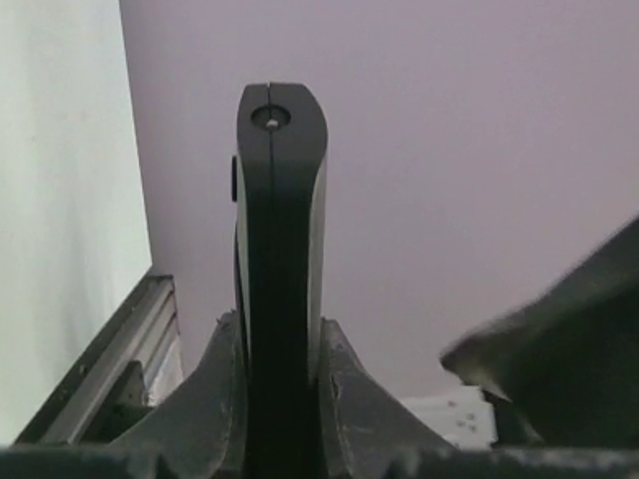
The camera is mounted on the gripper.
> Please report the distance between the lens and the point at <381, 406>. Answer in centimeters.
That's 9.8 cm.
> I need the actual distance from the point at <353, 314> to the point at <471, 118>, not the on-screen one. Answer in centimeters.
approx 28.4 cm
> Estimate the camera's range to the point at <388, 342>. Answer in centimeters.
Close to 84.1 cm.
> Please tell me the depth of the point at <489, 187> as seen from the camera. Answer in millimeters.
791 mm, roughly.
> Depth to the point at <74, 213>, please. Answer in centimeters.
Looks like 48.0 cm.
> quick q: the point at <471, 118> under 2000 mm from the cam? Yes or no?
yes
